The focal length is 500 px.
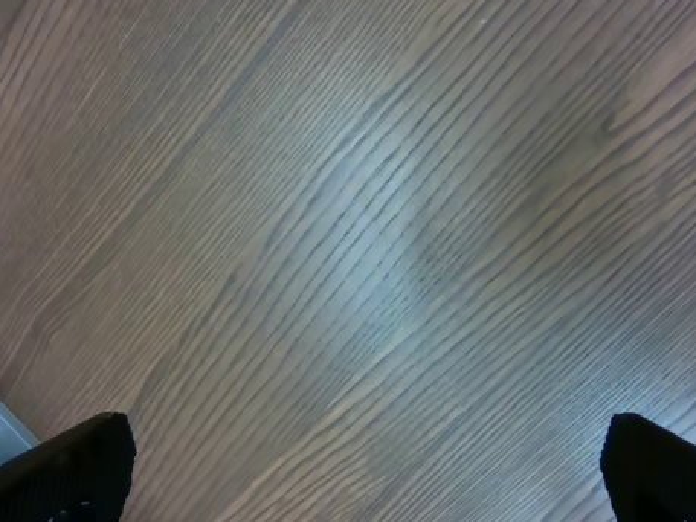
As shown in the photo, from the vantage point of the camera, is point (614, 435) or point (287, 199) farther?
point (287, 199)

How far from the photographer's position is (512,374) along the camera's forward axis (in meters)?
0.336

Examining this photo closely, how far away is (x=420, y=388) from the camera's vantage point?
351 mm

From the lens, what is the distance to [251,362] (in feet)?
1.234

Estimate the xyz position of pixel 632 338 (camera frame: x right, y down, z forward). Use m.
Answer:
(0.185, 0.050, 0.316)

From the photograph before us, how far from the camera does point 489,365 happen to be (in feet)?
1.110

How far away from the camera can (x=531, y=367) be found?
1.090ft

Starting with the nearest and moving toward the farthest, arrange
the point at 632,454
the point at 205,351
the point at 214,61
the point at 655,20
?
the point at 632,454 → the point at 655,20 → the point at 214,61 → the point at 205,351

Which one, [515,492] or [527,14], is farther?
[515,492]

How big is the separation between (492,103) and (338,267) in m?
0.150

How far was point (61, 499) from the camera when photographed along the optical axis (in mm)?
76

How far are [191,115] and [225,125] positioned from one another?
0.027 m

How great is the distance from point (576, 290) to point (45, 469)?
0.313m

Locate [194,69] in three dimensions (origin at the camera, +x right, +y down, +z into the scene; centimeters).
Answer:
(-10.8, -13.5, 35.1)

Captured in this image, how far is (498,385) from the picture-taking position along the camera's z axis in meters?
0.339

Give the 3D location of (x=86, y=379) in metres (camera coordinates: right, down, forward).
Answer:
(-0.215, 0.097, 0.410)

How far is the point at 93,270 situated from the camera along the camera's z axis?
15.47 inches

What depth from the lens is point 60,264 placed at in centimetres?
39.9

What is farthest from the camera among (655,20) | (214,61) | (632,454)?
(214,61)

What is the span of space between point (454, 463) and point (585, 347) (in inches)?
4.88

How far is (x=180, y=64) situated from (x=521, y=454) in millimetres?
365

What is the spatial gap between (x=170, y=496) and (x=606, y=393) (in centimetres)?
34.8

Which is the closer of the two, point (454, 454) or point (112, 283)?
point (454, 454)
